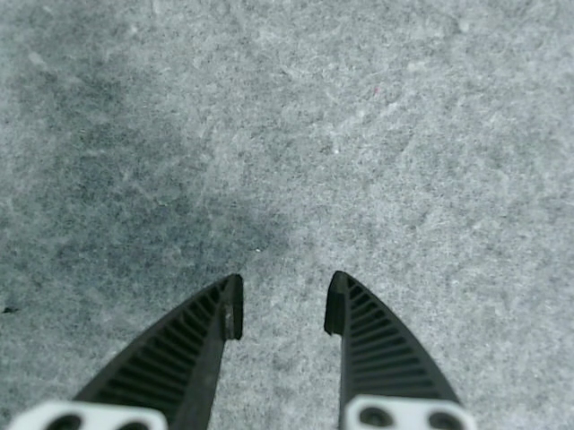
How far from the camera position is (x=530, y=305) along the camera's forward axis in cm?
15.2

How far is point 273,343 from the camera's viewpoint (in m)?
0.15

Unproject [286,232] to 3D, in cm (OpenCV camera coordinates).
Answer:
(0.2, 0.8, 15.5)

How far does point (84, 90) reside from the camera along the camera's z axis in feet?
0.54

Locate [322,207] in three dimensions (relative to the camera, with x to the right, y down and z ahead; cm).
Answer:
(1.6, -0.2, 15.6)

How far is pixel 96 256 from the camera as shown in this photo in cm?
15.9

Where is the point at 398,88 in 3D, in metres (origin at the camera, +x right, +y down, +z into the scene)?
(0.046, -0.048, 0.161)

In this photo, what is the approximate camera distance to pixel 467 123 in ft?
0.52

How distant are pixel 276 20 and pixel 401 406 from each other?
14.6cm

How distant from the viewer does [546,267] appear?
0.15 m

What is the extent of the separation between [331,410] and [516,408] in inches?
2.65

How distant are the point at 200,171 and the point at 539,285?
13.5cm

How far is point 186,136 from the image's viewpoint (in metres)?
0.16

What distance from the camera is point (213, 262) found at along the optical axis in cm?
15.6

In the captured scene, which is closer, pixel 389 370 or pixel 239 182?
pixel 389 370

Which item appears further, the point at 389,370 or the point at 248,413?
the point at 248,413

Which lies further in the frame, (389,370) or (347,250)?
(347,250)

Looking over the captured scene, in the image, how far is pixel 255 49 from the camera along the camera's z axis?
0.16 meters

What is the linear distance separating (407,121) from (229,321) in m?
0.10

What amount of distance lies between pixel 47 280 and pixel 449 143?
0.16 meters
